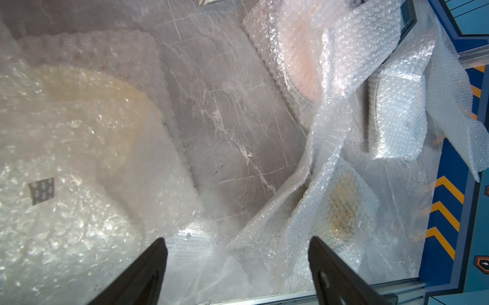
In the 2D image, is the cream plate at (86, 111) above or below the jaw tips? above
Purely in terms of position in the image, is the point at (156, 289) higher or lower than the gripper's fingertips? lower
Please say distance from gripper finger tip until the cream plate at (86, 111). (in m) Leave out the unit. 0.132
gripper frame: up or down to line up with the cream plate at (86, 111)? up
